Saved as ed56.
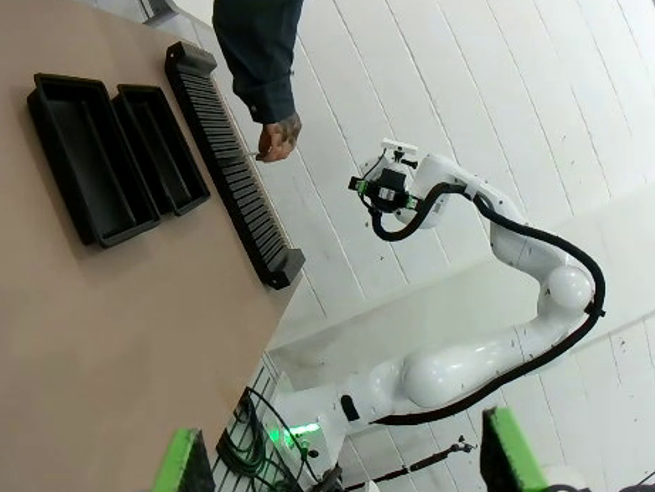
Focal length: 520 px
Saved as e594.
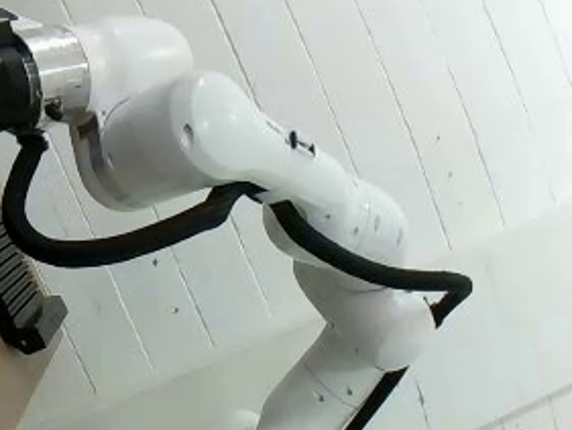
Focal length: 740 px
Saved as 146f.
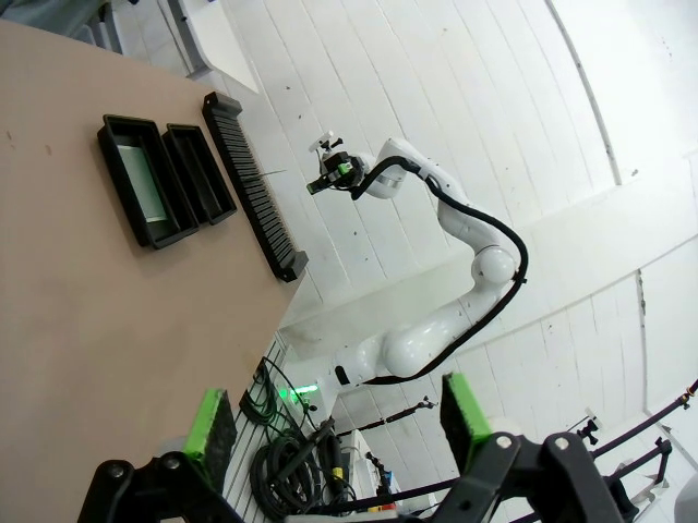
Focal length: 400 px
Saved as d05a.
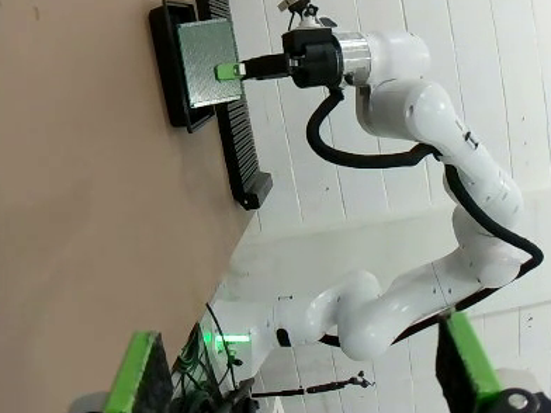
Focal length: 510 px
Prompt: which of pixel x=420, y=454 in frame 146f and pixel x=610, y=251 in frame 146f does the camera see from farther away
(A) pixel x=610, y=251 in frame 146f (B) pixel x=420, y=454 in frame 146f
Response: B

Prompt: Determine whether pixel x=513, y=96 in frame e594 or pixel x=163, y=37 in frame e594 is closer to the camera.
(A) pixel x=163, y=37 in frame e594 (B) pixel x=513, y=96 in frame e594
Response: A

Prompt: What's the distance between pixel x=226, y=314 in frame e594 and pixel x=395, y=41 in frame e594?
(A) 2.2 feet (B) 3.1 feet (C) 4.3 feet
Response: B

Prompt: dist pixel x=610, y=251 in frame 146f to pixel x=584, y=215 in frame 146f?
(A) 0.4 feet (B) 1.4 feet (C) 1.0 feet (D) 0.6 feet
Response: C

